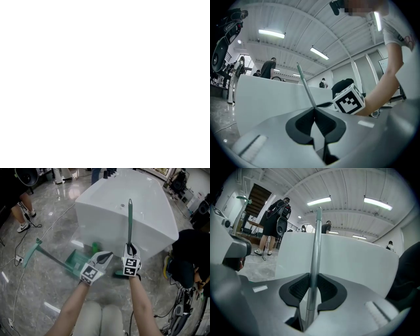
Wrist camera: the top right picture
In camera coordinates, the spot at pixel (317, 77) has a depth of 4.7 m.
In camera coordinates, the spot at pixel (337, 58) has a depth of 2.8 m.
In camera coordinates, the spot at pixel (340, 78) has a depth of 3.1 m.
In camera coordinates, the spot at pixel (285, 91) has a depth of 0.2 m.
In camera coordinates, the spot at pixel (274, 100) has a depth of 0.2 m.
